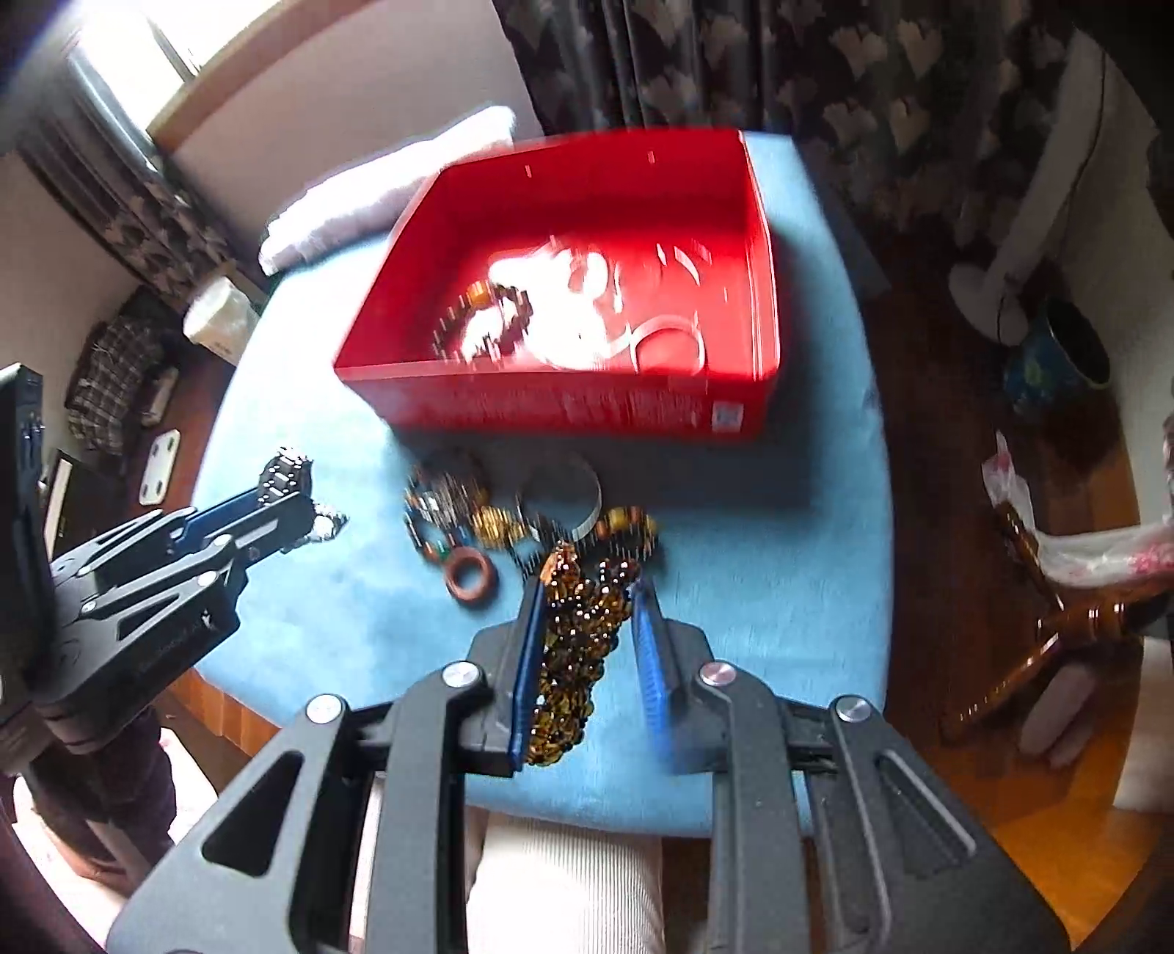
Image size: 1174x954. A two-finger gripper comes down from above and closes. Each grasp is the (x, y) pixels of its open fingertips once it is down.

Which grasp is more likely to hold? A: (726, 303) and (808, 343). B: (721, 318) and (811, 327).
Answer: A

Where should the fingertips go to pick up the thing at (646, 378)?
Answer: [[498, 443], [518, 358]]

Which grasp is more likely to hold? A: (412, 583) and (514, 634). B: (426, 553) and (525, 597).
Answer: B

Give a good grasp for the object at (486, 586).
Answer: [[429, 555], [522, 598]]

